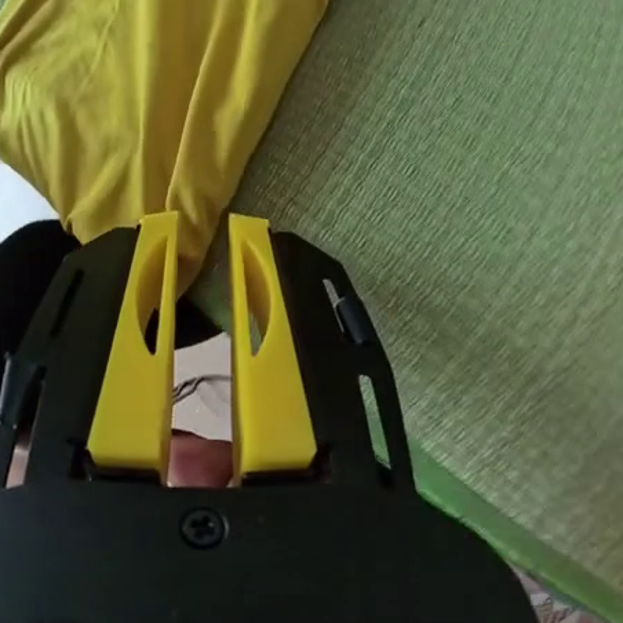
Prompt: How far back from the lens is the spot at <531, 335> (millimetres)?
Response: 193 mm or so.

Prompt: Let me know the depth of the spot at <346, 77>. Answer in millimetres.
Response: Depth: 199 mm.

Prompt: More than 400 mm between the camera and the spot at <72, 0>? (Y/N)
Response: N.

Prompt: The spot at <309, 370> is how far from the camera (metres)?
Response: It's roughly 0.080 m from the lens.

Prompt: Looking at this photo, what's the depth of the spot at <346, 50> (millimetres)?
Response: Maybe 196 mm.

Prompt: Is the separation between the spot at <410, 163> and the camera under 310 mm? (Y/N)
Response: Y.

